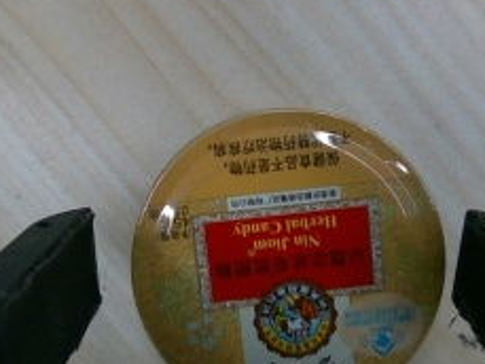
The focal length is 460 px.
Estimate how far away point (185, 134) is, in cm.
11.9
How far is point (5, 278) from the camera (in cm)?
6.7
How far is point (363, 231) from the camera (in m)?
0.098
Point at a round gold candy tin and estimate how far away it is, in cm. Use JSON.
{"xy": [289, 257], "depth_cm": 9.9}
